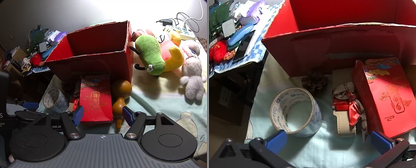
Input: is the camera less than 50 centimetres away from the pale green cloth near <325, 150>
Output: yes
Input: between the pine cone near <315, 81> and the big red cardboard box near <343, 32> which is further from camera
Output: pine cone
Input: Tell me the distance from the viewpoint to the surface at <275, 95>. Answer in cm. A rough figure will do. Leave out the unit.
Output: 32
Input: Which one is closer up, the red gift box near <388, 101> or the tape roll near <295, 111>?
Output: red gift box
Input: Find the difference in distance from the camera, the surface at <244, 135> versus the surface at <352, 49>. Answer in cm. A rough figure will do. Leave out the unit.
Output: 98
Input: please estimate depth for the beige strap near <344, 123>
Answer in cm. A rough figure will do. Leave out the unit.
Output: 20
